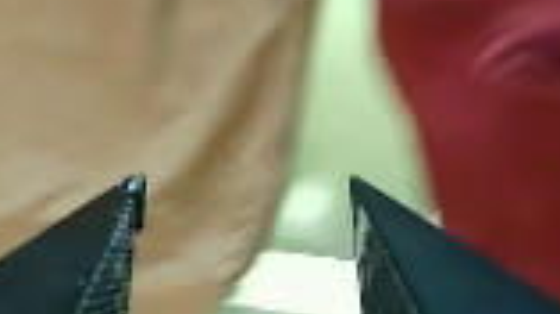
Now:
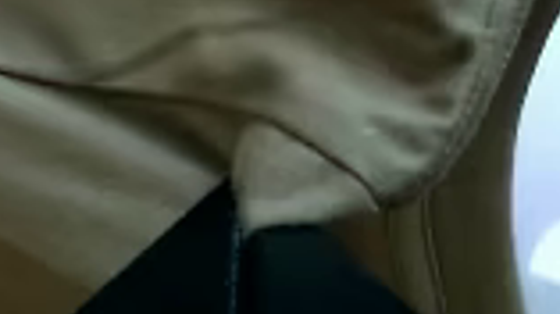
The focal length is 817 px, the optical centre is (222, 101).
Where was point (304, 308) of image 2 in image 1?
on the gripper
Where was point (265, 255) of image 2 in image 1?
on the gripper
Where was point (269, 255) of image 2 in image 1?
on the gripper
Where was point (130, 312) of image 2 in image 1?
on the gripper
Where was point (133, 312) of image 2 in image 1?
on the gripper
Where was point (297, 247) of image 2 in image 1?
on the gripper
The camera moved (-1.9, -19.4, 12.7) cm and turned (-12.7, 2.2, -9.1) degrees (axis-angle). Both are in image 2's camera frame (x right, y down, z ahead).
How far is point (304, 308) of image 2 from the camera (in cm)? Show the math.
In image 1: it moves with the camera, so can't triangulate
Depth by eye ≈ 11.0 cm
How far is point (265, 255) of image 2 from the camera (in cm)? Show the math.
In image 1: it moves with the camera, so can't triangulate
Depth by eye ≈ 13.1 cm
